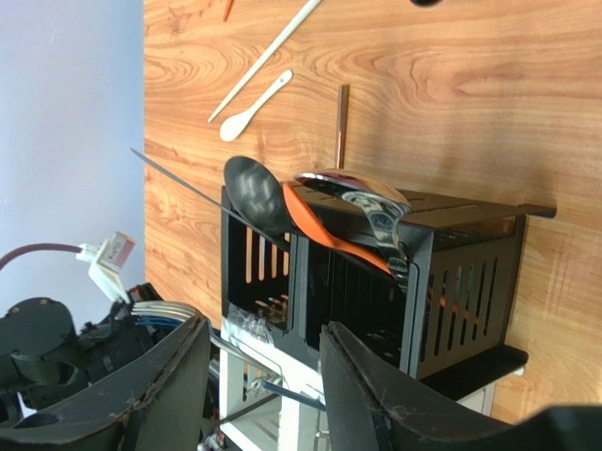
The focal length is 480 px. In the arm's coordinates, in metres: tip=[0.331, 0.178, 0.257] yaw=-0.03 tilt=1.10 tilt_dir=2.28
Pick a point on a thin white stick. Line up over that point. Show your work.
Thin white stick: pixel (281, 38)
Going straight down, the gripper lands at: (580, 253)
Offset right in the image ≈ -0.282 m
Offset up in the image ≈ 0.190 m
Image right, in the arm's axes = (cos(yaw), sin(yaw)) = (cos(-0.03), sin(-0.03)) = (1.000, -0.030)
Image up, in the arm's axes = (-sin(yaw), cos(yaw)) = (0.030, 1.000)
Move = offset right · image right + offset up · image up = -0.282 · (1.000, -0.030) + 0.190 · (0.030, 1.000) = (-0.276, 0.198) m
Goal = tip + move = (0.331, 0.178) + (-0.276, 0.198) = (0.055, 0.376) m
Length of the move = √((-0.276)² + 0.198²) = 0.340 m
Lined up already (within 0.02 m)? 0.340 ≥ 0.02, so no
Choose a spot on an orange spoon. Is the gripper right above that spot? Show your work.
Orange spoon: pixel (308, 222)
Going straight down, the gripper lands at: (580, 253)
Offset right in the image ≈ -0.072 m
Offset up in the image ≈ 0.023 m
Image right, in the arm's axes = (cos(yaw), sin(yaw)) = (cos(-0.03), sin(-0.03)) = (1.000, -0.030)
Image up, in the arm's axes = (-sin(yaw), cos(yaw)) = (0.030, 1.000)
Move = offset right · image right + offset up · image up = -0.072 · (1.000, -0.030) + 0.023 · (0.030, 1.000) = (-0.071, 0.025) m
Goal = tip + move = (0.331, 0.178) + (-0.071, 0.025) = (0.260, 0.203) m
Length of the move = √((-0.071)² + 0.025²) = 0.075 m
Lined up (within 0.02 m)? 0.075 ≥ 0.02, so no
